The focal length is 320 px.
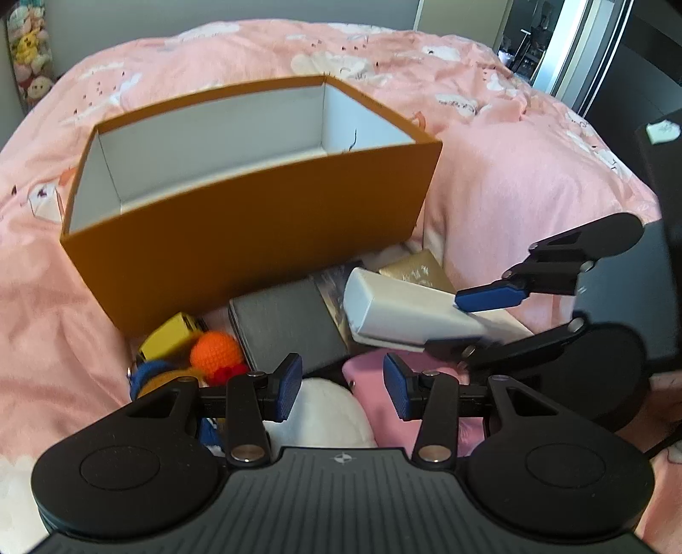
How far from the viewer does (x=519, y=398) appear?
8.0 centimetres

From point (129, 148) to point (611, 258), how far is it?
42.5 centimetres

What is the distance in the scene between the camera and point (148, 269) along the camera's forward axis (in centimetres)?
17.6

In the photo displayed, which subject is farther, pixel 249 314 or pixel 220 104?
pixel 220 104

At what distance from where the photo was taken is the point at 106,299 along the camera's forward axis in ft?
0.559

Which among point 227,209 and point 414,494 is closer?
point 414,494

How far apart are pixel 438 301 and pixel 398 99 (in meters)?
0.360

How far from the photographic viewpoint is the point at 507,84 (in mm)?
637

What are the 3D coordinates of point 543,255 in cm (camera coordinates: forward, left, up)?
(15.2, -11.4, 1.8)

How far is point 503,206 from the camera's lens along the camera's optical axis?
25.2 centimetres

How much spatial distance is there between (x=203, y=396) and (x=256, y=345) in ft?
0.390

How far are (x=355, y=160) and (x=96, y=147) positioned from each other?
0.892ft

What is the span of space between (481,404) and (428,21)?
7.202 feet

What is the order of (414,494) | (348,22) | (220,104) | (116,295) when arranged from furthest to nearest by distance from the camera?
(348,22) > (220,104) > (116,295) > (414,494)

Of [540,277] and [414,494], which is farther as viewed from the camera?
[540,277]

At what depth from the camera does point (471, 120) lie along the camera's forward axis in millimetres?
469

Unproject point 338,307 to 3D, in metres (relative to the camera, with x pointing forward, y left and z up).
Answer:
(0.242, 0.003, -0.016)

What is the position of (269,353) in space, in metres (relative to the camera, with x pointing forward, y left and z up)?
(0.205, 0.049, -0.044)

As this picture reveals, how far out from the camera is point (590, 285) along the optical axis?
0.359 ft

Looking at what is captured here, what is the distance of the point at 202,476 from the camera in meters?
0.049

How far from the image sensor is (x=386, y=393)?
0.617 feet

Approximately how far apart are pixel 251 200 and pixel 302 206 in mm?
37

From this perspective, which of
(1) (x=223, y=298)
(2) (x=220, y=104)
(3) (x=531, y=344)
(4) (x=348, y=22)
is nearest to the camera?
(3) (x=531, y=344)
